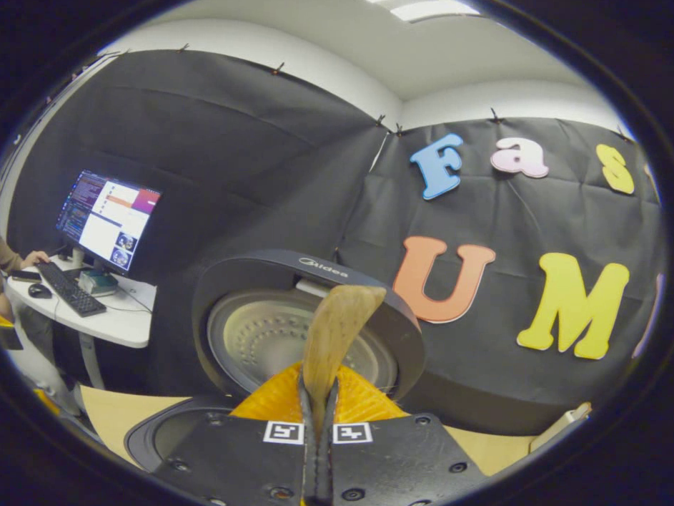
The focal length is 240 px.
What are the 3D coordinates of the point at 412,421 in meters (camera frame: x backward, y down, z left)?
(-0.060, 0.067, -0.029)

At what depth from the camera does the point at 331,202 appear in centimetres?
109.1

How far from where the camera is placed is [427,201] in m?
0.879

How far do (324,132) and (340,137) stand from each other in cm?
10.8

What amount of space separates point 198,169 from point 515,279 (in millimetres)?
1293

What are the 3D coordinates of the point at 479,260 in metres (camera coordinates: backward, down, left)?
(-0.635, 0.016, -0.442)

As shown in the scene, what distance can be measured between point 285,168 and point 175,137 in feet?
2.136

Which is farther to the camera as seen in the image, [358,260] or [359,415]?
[358,260]

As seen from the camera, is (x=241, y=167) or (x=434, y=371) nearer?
(x=434, y=371)

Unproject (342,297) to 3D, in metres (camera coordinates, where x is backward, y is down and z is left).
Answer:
(-0.104, 0.022, -0.002)

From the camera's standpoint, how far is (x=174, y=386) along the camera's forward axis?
0.782 m

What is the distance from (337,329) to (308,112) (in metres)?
1.206

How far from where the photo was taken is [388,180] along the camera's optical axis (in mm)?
1036

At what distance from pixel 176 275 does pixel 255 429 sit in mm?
1018

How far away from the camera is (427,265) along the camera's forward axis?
76.7cm

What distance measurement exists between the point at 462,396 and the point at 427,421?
0.656 metres

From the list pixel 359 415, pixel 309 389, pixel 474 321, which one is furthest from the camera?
pixel 474 321

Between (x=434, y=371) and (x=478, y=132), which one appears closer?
(x=434, y=371)

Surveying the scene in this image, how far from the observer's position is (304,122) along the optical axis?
37.87 inches

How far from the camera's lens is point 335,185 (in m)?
1.111

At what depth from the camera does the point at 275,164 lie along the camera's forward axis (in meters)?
0.924

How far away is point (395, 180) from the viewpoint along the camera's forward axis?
3.402 ft

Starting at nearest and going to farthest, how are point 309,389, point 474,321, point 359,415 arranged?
point 359,415 → point 309,389 → point 474,321
